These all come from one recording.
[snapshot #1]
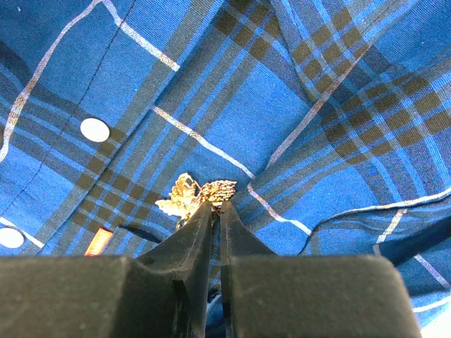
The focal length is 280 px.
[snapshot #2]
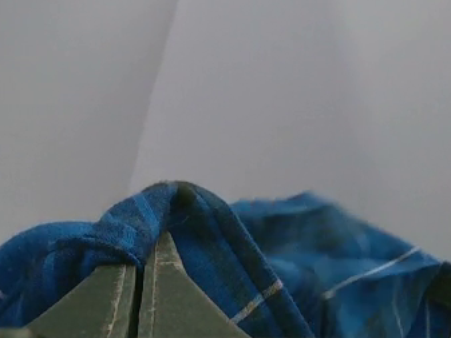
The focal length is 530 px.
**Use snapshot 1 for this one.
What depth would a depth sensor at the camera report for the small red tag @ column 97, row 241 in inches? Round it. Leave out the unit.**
6

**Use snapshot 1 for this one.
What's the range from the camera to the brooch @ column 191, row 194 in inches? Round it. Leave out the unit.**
6

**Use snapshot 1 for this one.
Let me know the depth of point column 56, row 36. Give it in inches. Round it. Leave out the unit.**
4

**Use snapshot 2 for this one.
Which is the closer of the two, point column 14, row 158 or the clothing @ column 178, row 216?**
clothing @ column 178, row 216

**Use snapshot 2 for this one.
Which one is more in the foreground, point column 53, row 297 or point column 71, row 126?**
point column 53, row 297

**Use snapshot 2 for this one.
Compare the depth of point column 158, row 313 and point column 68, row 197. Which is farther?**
point column 68, row 197

